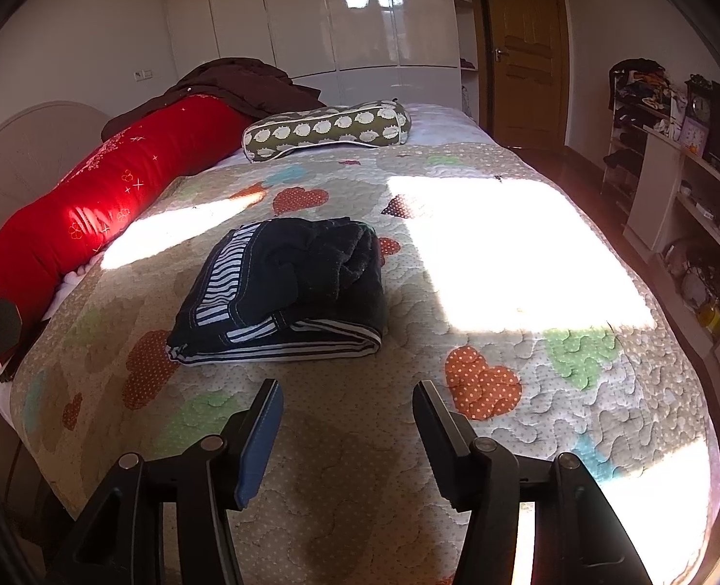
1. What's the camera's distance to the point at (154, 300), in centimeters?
29.6
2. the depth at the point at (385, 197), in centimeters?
40.8
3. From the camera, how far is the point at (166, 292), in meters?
0.304
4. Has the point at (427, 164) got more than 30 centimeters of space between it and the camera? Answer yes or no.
Yes
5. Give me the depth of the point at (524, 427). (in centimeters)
15.5
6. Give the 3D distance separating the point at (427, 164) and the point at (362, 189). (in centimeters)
16.0
